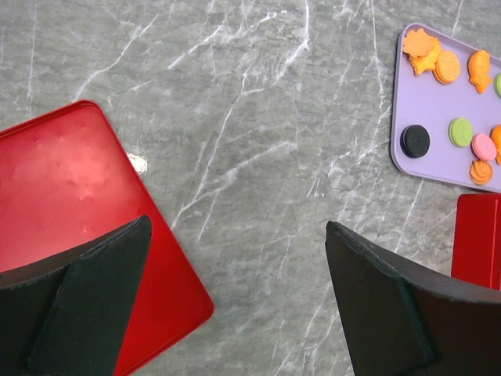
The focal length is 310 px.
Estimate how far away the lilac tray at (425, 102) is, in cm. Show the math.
True size ≈ 21.9 cm
Edges: (444, 181), (453, 38)
Size in the image = sqrt((453 - 444)^2 + (181 - 38)^2) = 143 px
Distance = focal length * true size / size in the image = 310 * 21.9 / 143 = 47.5 cm
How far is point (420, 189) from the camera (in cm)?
44.1
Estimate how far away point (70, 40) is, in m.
0.290
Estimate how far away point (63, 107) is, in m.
0.278
